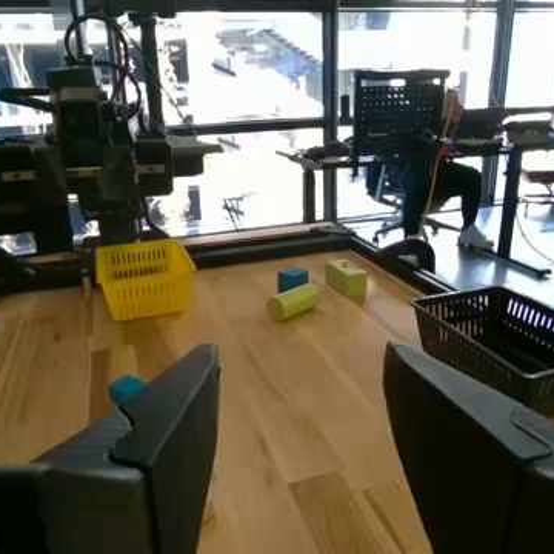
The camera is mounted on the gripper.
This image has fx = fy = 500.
Rotate the picture 90 degrees anticlockwise: which edge, bottom or top, is the yellow bin at (156,282) now closer to? Answer: Bottom
Which side border of the image, right or left, has less space between it and the yellow bin at (156,282)? Answer: Left
